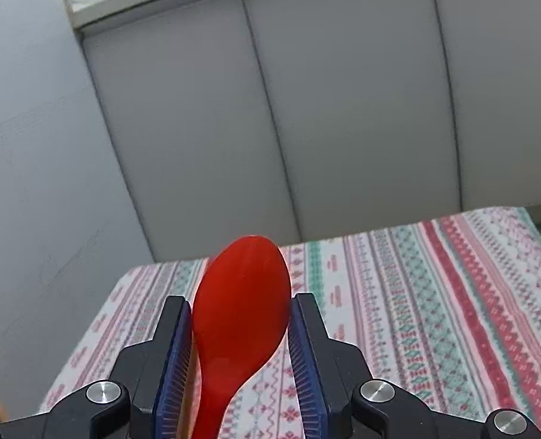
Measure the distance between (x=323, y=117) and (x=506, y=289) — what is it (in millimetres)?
599

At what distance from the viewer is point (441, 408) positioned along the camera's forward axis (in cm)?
32.3

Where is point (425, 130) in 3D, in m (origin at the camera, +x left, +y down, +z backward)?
(-0.348, -0.192, -0.934)

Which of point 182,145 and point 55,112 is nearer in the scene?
point 55,112

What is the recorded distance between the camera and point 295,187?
0.999 metres

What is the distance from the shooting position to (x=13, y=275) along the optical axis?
620 millimetres

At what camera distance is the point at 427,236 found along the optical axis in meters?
0.557

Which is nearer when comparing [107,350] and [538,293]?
[538,293]

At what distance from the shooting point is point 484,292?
1.426ft

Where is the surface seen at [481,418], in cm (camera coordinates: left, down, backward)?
(-16.9, 16.0, -30.1)

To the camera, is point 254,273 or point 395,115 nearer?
point 254,273

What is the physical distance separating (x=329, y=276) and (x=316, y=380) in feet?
1.557

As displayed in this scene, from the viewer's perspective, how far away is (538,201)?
0.992 m

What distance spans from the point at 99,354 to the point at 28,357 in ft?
0.780

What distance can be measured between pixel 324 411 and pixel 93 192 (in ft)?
2.916

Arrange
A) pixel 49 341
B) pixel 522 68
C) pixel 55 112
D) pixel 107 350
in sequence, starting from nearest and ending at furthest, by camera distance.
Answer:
pixel 107 350
pixel 49 341
pixel 55 112
pixel 522 68

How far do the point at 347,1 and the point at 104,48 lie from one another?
1.741 feet

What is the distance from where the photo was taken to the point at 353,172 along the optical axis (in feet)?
3.218

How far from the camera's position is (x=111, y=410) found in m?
0.061

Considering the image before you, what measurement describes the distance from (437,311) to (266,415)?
20.1 centimetres

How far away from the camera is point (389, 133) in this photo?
3.083ft

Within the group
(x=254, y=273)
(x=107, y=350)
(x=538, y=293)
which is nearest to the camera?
(x=254, y=273)

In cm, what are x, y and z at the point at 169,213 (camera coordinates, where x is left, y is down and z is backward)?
(23.9, -1.3, -103.7)
